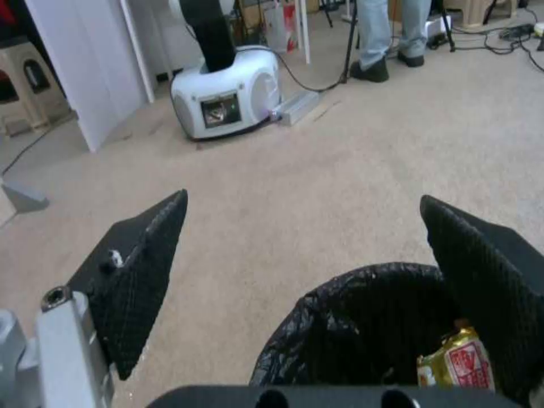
please estimate depth for the yellow-red snack wrapper at (x=459, y=362)
No need to be exact. Don't use digits.
Twenty-four centimetres.

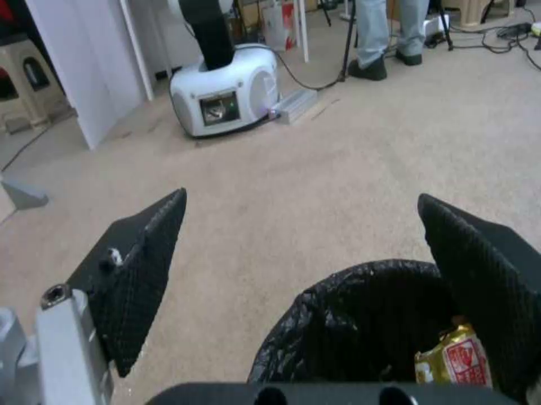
please estimate depth for the spot at pixel (x=71, y=147)
No need to be exact. Don't use digits.
One hundred sixty centimetres.

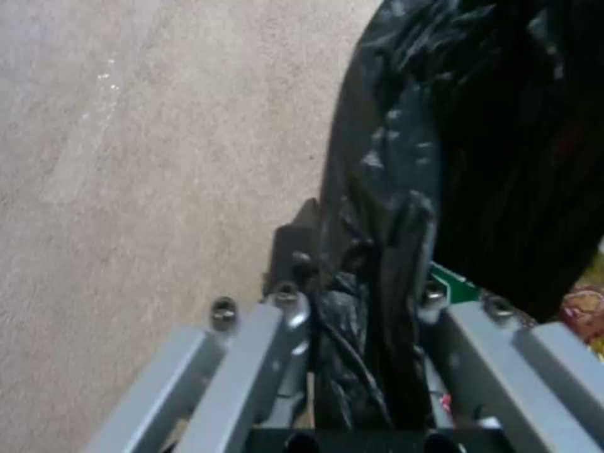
please estimate depth for the spot at pixel (x=114, y=151)
No need to be exact. Don't use digits.
Forty-three centimetres.

